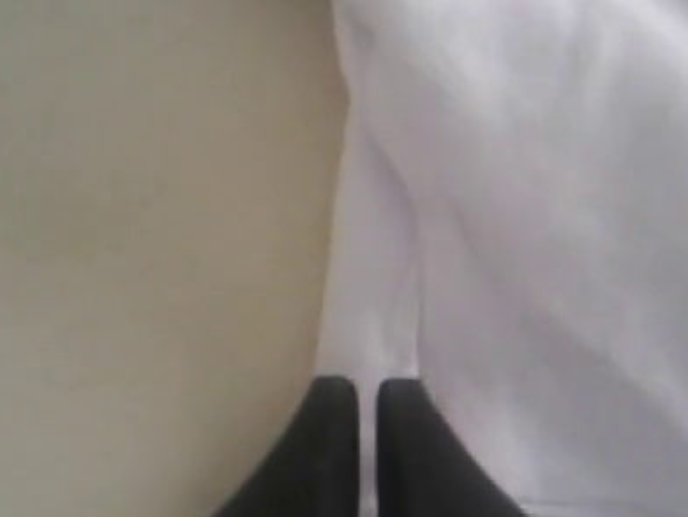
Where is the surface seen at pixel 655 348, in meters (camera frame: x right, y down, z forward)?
(0.056, 0.016, 0.154)

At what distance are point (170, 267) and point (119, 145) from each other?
22 mm

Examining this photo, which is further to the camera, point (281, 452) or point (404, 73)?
point (404, 73)

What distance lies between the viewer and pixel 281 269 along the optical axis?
15.0cm

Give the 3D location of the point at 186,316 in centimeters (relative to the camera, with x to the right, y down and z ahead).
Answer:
(-2.6, 1.0, 14.6)

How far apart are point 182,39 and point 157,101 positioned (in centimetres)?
1.2

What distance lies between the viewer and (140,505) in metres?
0.14

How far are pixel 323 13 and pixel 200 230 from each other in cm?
4.5

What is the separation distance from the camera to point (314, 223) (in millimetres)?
152

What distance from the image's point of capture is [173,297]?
0.480 ft

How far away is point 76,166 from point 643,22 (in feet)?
0.35

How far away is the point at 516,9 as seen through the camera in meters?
0.16

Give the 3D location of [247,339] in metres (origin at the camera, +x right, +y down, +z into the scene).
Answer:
(-0.016, 0.014, 0.147)

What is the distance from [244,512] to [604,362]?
88mm

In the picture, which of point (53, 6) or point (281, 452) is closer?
point (281, 452)

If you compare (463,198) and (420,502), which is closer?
(420,502)

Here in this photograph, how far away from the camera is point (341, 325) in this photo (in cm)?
15.0

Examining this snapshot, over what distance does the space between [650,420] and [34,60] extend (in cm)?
12.2

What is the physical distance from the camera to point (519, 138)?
0.15 metres

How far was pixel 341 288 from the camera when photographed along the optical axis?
151mm

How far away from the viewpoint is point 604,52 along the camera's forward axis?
0.16 meters
